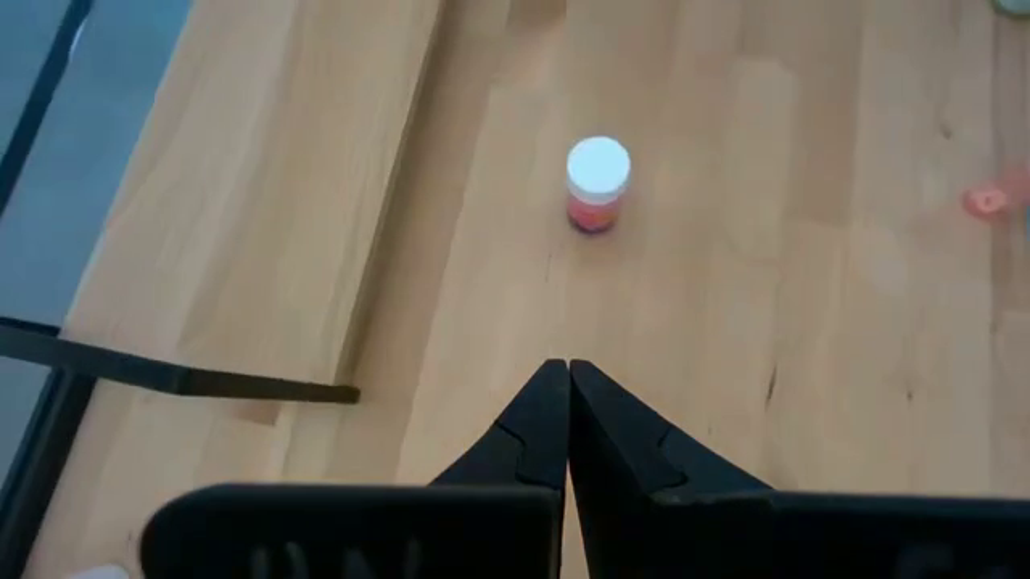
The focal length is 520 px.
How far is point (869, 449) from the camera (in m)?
0.337
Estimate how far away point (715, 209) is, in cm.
38.6
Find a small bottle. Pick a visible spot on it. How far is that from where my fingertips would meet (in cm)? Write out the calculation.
Where the fingertips would meet: pixel (567, 385), depth: about 11.0 cm
Small bottle: pixel (599, 158), depth: about 32.3 cm
Ahead = object depth - fingertip depth = 32.3 - 11.0 = 21.3 cm
Right of the fingertips: about 4.0 cm
Down from the fingertips: about -10.4 cm
Straight-line distance = sqrt(ahead^2 + right^2 + down^2) = sqrt(21.3^2 + 4.0^2 + (-10.4)^2) = 24.0 cm
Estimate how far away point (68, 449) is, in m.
0.376
